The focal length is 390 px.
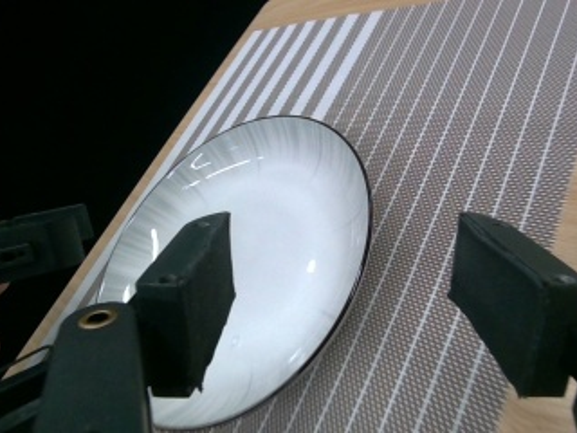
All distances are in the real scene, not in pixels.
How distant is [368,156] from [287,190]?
53 millimetres

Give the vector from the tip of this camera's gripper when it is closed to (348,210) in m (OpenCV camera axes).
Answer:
(0.015, -0.010, 0.081)

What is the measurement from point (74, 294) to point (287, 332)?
0.212 meters

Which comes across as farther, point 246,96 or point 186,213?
point 246,96

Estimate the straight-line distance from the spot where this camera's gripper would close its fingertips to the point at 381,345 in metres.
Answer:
0.080

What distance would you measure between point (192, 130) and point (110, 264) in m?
0.148

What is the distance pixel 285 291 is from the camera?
20.4 centimetres

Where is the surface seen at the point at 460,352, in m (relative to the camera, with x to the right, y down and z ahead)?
(0.068, 0.054, 0.151)

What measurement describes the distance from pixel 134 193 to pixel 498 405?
31.5cm

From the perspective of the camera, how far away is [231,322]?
214mm

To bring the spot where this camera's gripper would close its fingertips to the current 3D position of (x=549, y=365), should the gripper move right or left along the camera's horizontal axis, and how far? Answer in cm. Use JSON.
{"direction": "right", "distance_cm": 3.2}

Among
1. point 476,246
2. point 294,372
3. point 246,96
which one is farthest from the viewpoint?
point 246,96

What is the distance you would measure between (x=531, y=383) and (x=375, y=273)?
118 mm

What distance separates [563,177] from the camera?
0.538ft

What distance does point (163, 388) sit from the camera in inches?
2.94

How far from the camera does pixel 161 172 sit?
1.135 feet

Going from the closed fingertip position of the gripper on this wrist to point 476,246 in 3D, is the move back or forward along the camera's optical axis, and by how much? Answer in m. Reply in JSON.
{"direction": "back", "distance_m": 0.025}

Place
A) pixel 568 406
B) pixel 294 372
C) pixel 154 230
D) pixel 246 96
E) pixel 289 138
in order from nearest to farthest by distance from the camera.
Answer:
pixel 568 406
pixel 294 372
pixel 289 138
pixel 154 230
pixel 246 96

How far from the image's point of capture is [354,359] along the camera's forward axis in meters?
0.172

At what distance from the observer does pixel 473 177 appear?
0.613ft

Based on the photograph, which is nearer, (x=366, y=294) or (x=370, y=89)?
(x=366, y=294)

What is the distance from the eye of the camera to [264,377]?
17.5 cm

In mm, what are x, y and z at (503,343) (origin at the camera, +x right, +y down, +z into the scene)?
(44, 26, 77)

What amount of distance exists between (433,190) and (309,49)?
0.621 ft

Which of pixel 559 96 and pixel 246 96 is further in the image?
pixel 246 96

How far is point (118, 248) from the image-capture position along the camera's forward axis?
0.262 meters

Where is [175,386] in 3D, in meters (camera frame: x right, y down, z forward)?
(-0.021, 0.032, 0.074)
